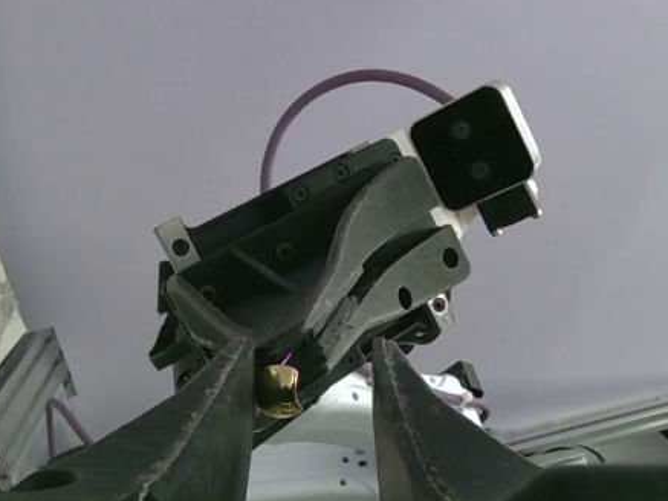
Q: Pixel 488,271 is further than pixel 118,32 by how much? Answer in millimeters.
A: Approximately 120 mm
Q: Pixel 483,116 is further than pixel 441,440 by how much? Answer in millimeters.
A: Approximately 176 mm
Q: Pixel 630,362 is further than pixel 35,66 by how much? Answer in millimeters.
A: Approximately 182 mm
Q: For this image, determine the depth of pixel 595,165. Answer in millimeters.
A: Approximately 772 mm
